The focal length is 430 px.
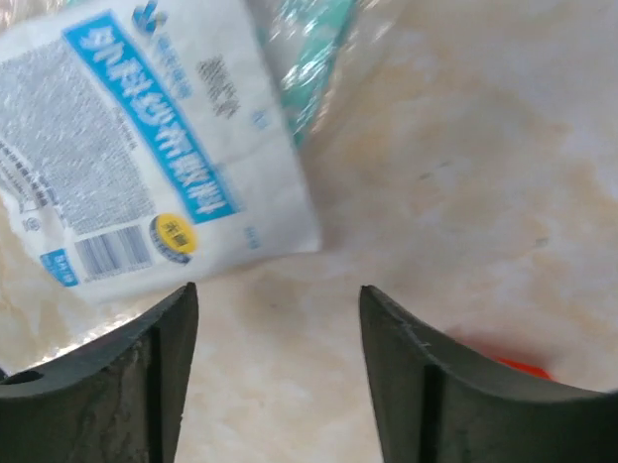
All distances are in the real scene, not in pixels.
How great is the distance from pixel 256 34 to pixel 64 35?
2.27 inches

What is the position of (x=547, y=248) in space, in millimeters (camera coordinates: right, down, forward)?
(91, 6, 167)

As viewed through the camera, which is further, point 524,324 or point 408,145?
point 524,324

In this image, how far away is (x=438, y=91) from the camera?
0.487ft

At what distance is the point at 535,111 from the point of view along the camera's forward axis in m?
0.149

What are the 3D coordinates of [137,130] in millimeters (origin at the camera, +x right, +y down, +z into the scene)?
(-57, -33, 139)

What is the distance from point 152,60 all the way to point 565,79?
0.438 ft

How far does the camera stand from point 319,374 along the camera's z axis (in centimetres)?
19.5

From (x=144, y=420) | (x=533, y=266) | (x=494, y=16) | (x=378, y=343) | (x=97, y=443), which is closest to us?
(x=97, y=443)

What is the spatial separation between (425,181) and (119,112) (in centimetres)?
10.9

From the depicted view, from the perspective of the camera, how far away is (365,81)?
148 mm

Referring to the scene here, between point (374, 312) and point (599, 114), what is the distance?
105 millimetres

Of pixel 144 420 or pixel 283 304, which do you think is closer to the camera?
pixel 144 420

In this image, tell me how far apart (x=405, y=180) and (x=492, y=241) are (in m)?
0.042

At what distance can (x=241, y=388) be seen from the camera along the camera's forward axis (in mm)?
201

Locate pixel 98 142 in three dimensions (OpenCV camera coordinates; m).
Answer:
(-0.071, -0.030, 0.141)

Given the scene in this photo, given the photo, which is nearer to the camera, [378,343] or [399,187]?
[378,343]

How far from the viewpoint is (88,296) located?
16.6cm

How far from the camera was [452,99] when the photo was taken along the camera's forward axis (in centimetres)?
14.9

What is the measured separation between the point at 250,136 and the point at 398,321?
0.241 feet

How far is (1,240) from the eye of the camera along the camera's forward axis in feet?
0.588

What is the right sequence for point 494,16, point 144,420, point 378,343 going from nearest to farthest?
point 144,420 < point 378,343 < point 494,16

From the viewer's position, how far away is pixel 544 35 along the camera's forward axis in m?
0.141
